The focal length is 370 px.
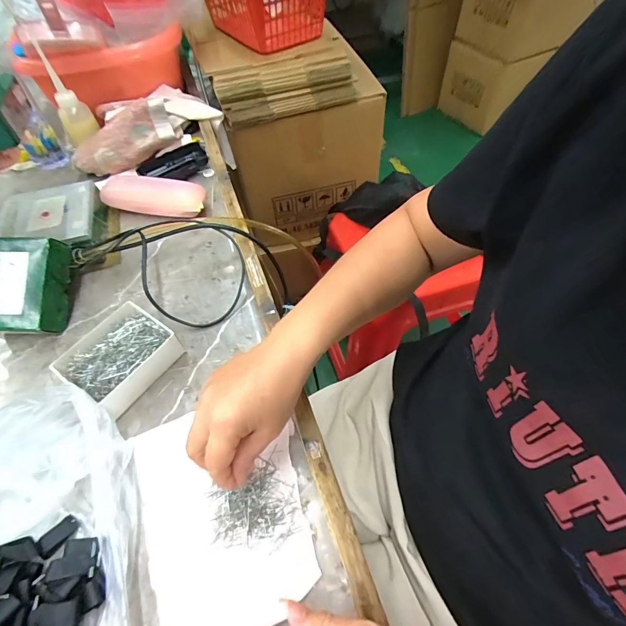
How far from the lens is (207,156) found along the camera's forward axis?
23.80 inches

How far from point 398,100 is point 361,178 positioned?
1402 mm

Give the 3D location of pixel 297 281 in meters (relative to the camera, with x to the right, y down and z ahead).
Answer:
(-0.038, -0.080, 0.923)

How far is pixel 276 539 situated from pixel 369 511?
12.5 cm

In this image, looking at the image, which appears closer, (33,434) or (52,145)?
(33,434)

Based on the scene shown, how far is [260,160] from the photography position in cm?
73.4

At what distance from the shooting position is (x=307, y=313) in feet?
1.068

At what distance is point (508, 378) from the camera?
22.8cm

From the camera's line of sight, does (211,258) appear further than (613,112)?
Yes

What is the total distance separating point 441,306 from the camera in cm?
70.3

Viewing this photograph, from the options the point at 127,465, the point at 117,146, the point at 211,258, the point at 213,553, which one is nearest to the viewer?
the point at 213,553

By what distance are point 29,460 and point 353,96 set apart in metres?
0.731

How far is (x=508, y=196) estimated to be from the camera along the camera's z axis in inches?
9.47

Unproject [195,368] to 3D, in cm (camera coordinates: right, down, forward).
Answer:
(-13.0, 6.1, 40.6)

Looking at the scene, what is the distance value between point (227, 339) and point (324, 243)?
17.76 inches

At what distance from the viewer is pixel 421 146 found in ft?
5.399

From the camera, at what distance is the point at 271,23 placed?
0.620 metres

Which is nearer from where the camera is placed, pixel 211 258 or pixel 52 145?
pixel 211 258

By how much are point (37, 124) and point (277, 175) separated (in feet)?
1.358

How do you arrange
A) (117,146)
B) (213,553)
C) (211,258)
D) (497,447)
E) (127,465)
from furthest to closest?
(117,146)
(211,258)
(127,465)
(213,553)
(497,447)

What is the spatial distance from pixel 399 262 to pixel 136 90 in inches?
23.26

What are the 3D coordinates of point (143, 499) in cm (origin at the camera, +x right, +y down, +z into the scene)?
(-15.4, 16.9, 33.3)

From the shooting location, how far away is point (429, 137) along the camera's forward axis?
1657 mm
